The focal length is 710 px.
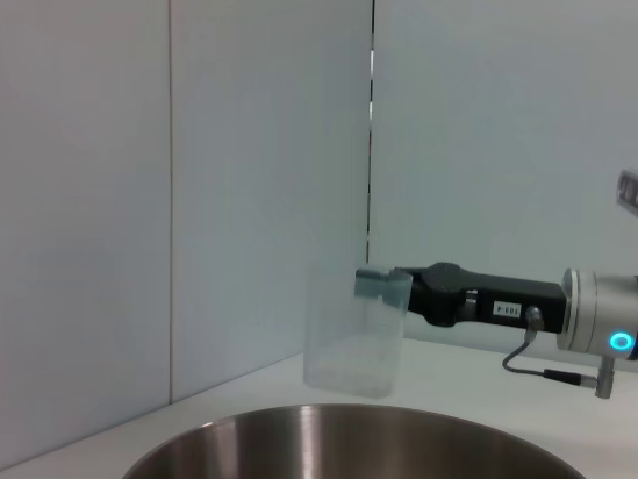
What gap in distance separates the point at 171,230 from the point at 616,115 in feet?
1.77

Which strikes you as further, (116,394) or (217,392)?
(217,392)

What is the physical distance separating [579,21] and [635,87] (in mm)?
106

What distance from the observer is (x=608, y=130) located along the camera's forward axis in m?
0.86

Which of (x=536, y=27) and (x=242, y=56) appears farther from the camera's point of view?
(x=536, y=27)

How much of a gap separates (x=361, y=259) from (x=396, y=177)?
13.0 centimetres

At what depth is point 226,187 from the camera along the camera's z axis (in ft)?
2.48

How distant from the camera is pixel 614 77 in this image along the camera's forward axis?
0.85 m

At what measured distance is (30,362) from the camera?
56.2 centimetres

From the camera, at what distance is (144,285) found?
2.173ft

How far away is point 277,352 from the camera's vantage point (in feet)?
2.81

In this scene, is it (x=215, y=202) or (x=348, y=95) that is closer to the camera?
(x=215, y=202)

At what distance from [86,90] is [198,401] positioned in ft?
1.04

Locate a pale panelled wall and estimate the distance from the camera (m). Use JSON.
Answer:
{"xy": [264, 159], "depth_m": 0.812}

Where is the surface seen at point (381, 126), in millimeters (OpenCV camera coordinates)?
(90, -163, 1018)

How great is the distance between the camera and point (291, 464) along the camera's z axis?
1.348 ft

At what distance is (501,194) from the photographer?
3.058ft

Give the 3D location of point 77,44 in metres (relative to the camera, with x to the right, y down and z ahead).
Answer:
(-0.197, -0.159, 0.580)
